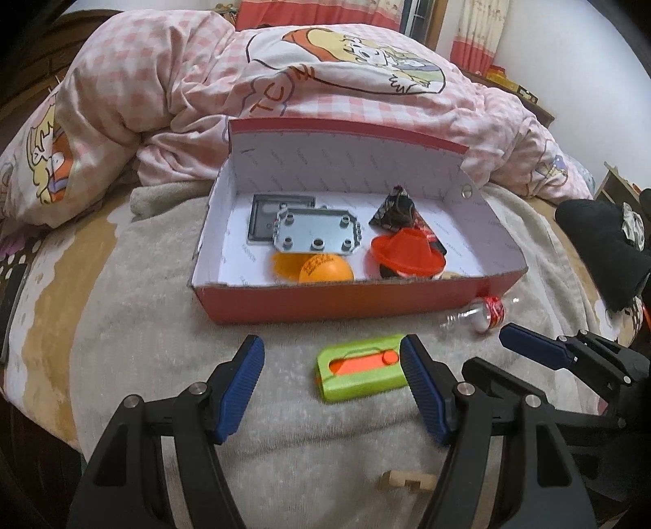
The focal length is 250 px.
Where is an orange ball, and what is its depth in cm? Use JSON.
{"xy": [328, 267], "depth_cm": 16.7}
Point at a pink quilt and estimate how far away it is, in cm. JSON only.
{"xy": [150, 109], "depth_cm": 20.3}
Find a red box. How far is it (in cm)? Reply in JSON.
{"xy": [346, 164], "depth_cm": 25.8}
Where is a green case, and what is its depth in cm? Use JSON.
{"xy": [337, 388], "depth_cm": 13.7}
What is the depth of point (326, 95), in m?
0.25
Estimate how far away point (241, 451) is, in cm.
11.5
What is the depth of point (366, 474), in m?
0.12
